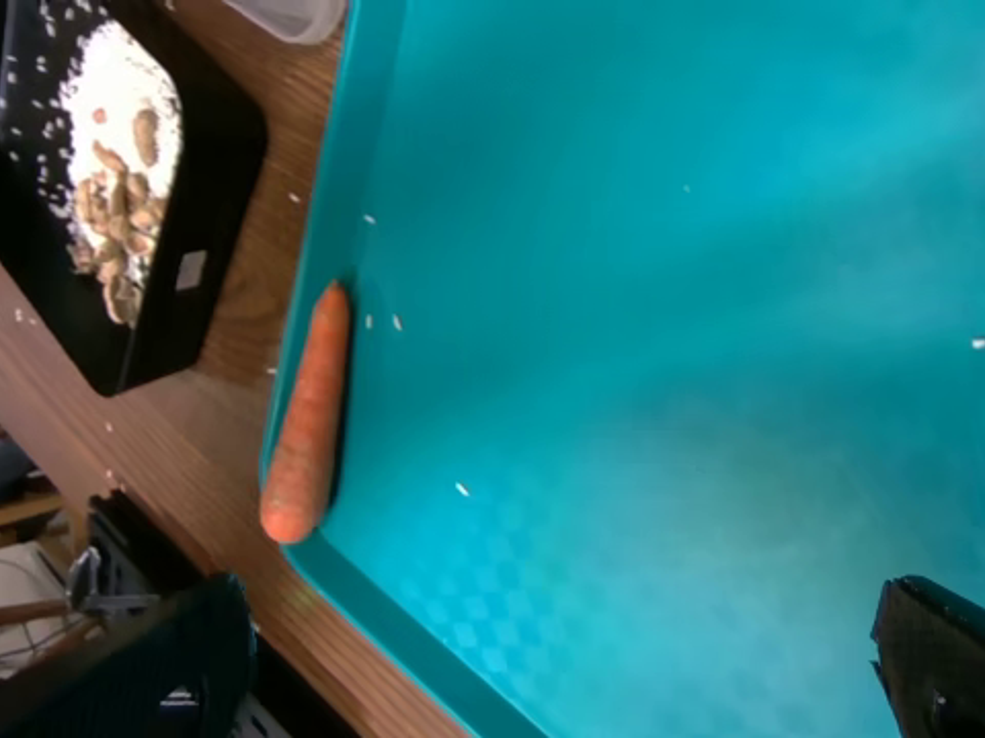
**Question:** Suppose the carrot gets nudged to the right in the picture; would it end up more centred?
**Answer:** yes

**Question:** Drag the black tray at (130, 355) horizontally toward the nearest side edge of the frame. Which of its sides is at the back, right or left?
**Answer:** right

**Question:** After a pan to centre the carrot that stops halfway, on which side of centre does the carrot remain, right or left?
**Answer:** left

